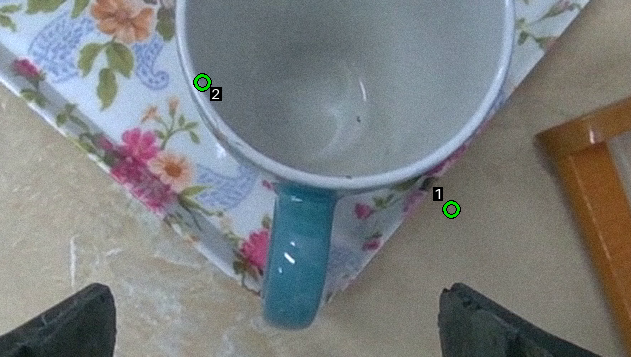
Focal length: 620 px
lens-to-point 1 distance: 26.0 cm
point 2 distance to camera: 14.9 cm
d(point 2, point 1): 14.3 cm
